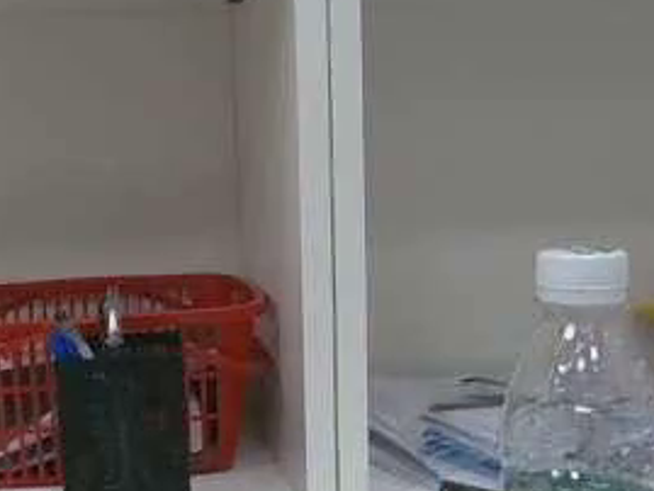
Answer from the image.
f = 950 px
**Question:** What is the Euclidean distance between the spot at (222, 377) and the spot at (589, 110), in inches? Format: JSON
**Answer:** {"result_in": 16.5}

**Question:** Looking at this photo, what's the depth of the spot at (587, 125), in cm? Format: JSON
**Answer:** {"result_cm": 85.1}

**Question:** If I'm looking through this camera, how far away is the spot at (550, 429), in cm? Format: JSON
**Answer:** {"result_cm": 36.7}

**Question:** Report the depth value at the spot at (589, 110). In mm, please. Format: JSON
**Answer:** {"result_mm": 850}

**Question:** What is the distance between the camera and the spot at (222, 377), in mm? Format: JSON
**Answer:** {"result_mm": 616}

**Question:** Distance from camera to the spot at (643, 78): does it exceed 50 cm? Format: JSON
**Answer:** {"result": true}

